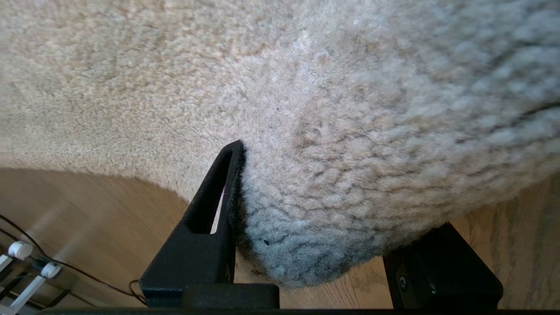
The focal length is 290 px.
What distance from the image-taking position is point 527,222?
155 mm

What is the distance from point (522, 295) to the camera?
195mm

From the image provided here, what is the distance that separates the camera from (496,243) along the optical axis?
6.80 inches

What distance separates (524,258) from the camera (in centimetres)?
17.3

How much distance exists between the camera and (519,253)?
17.1 cm

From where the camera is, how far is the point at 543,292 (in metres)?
0.19

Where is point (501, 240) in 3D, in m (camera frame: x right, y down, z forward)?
(0.134, 0.047, 0.170)

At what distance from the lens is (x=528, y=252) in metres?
0.17

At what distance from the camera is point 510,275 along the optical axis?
186 mm

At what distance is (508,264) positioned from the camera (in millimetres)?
181
